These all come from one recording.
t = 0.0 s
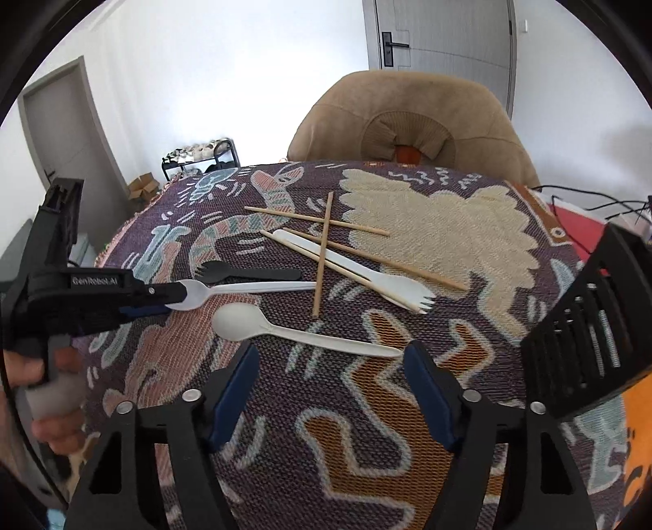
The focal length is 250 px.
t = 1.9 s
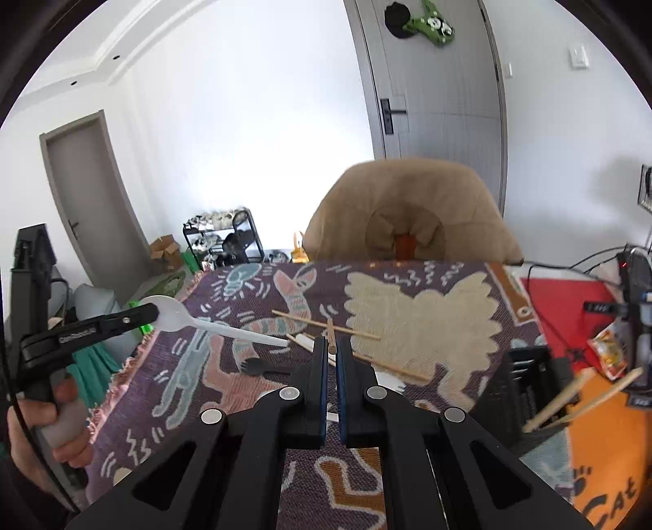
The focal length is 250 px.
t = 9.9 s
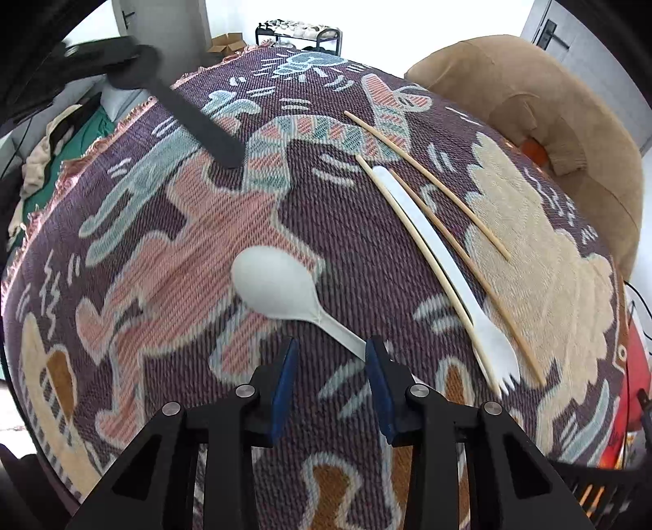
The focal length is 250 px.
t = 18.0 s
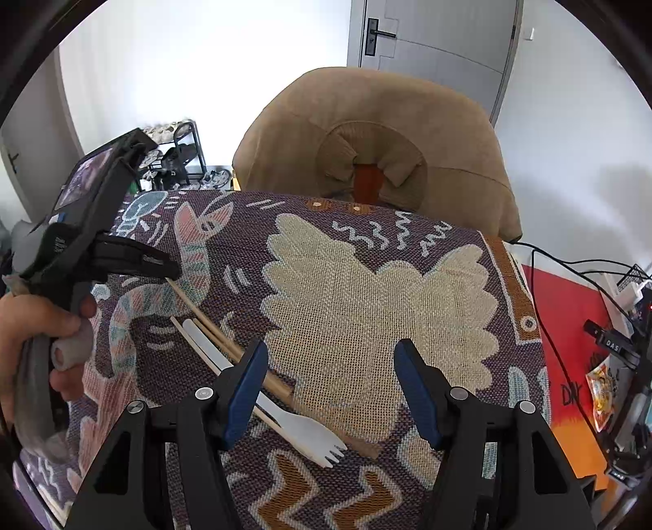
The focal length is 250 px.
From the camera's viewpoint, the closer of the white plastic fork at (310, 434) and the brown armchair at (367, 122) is the white plastic fork.
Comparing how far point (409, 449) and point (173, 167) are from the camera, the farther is point (173, 167).
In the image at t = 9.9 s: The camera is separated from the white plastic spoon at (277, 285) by 0.136m.
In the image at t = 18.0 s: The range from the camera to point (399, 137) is 0.376m.
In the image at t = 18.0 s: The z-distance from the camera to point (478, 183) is 0.323m.
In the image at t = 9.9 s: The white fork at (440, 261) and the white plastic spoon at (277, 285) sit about 0.098m from each other.
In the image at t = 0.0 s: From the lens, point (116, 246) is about 0.308m away.
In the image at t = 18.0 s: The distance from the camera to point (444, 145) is 0.341m.
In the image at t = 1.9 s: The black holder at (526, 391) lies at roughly 0.155m from the camera.
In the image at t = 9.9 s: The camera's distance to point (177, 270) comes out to 0.136m.
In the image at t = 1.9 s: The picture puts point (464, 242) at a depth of 0.499m.
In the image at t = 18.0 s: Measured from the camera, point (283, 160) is 0.426m away.
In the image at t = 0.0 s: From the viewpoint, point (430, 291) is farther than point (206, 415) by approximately 0.117m.
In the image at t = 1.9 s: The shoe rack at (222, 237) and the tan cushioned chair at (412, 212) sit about 1.812m from each other.
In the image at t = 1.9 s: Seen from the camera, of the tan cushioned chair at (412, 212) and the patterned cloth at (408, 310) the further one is the tan cushioned chair.
